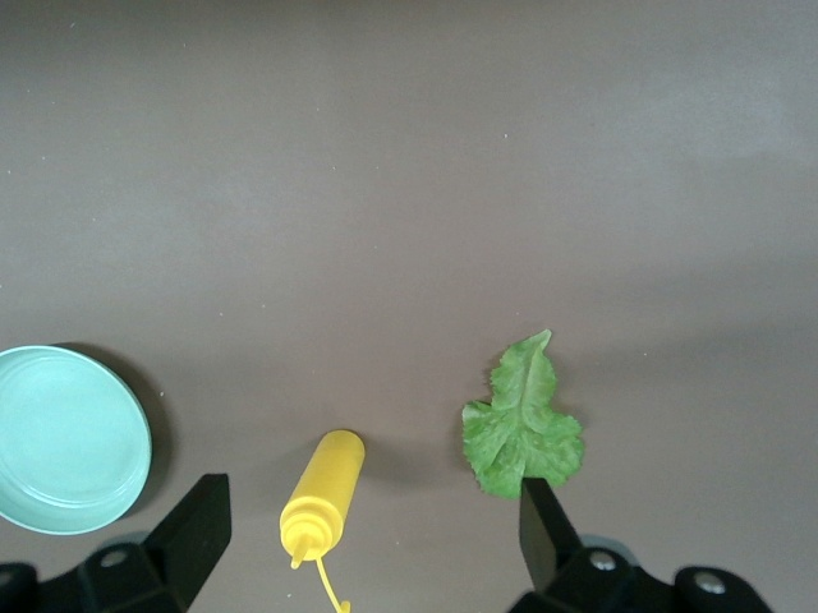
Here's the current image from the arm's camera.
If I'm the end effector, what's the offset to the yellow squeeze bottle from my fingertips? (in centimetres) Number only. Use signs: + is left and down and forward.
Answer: [5.8, 11.1, 17.8]
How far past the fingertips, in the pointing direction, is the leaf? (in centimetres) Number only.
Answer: 30.3
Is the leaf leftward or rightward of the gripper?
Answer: right
